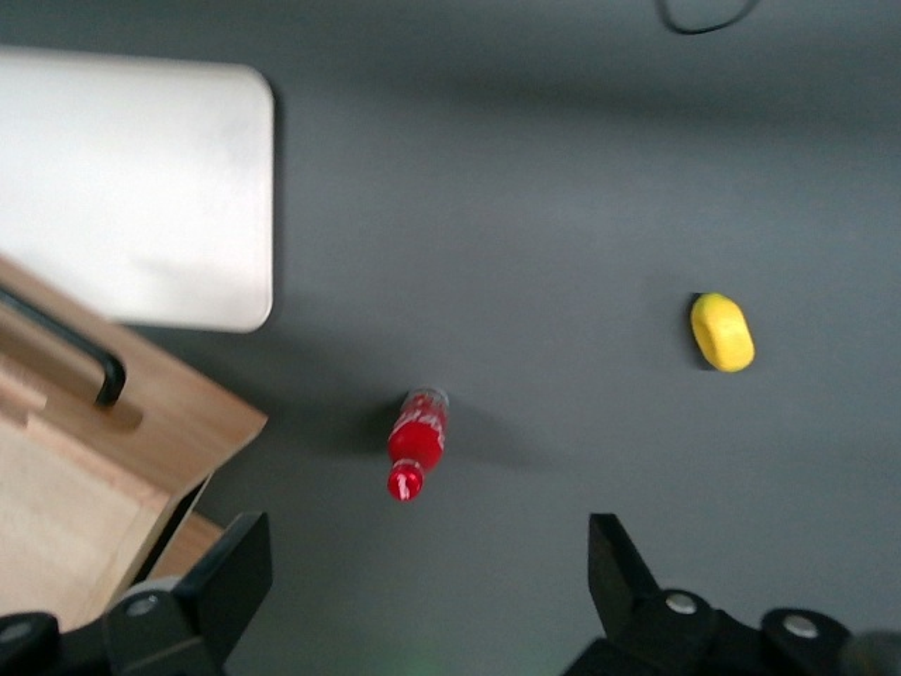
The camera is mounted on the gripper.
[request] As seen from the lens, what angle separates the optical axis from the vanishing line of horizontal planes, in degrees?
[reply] 77 deg
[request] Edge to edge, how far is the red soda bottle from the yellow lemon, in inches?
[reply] 11 inches
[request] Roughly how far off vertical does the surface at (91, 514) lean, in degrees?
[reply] 81 deg
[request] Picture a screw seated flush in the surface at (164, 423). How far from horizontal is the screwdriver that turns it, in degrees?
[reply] 2 deg
